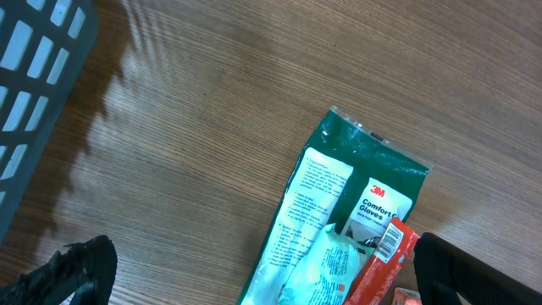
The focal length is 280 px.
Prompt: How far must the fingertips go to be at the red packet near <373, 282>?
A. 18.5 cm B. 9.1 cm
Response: A. 18.5 cm

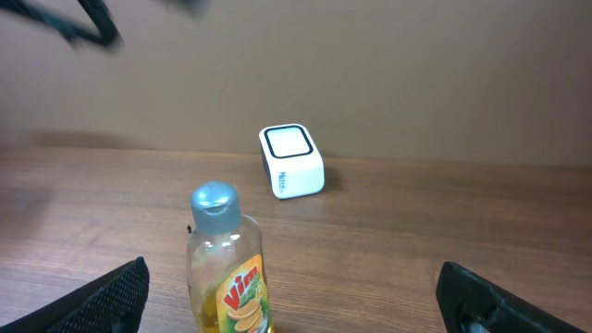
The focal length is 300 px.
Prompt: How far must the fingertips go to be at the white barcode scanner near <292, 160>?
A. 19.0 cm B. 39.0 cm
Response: B. 39.0 cm

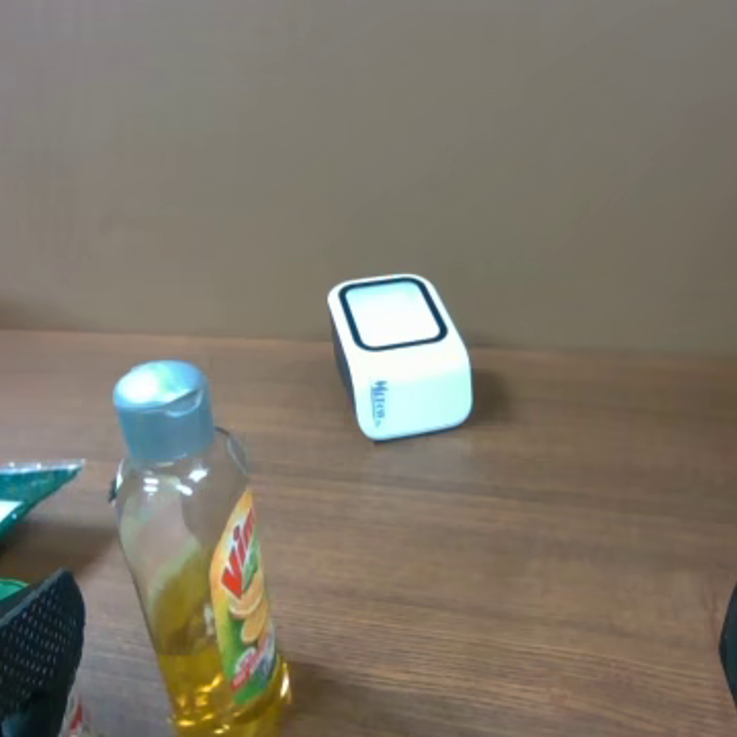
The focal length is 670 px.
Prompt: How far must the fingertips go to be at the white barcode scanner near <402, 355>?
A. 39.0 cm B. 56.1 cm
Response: A. 39.0 cm

